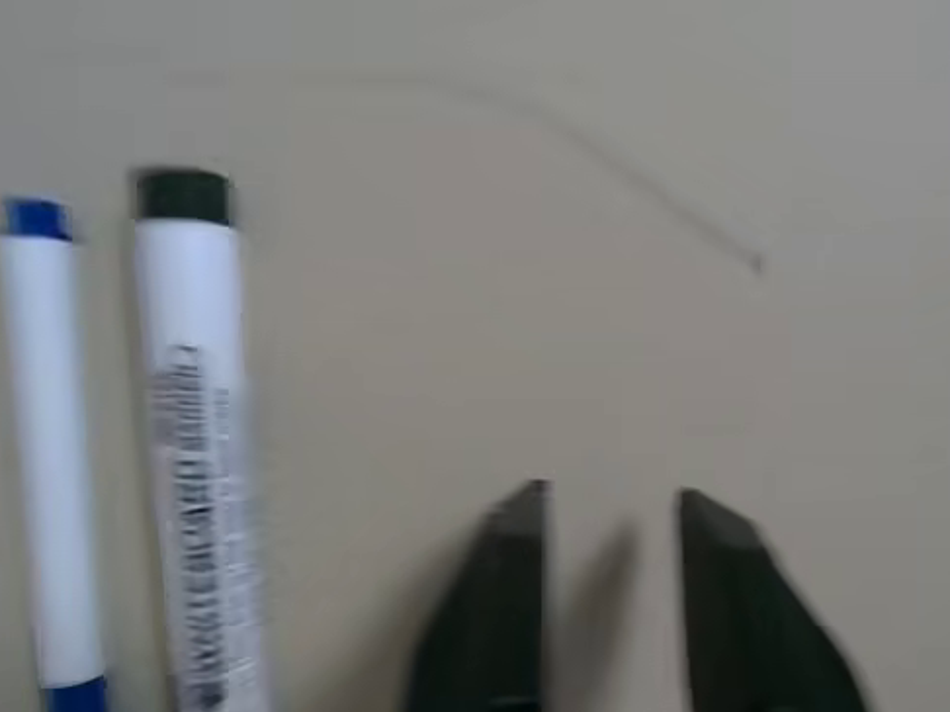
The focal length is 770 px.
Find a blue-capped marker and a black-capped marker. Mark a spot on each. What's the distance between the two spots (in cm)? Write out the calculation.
Blue-capped marker: pixel (55, 566), depth: about 12.1 cm
Black-capped marker: pixel (202, 531), depth: about 12.4 cm
Difference in the image plane: about 2.3 cm
Depth difference = 12.4 - 12.1 = 0.3 cm
Total distance = sqrt(difference in the image plane^2 + depth difference^2) = sqrt(2.3^2 + 0.3^2) = 2.3 cm
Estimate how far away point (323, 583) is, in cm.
13.0
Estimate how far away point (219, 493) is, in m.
0.12
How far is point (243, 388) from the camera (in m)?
0.12
